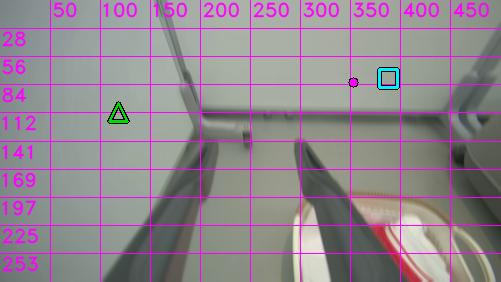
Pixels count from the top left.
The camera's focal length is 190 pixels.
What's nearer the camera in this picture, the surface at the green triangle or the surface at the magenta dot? The surface at the green triangle.
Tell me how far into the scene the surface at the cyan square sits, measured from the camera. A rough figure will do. 0.63 m.
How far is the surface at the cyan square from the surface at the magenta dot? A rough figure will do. 0.11 m.
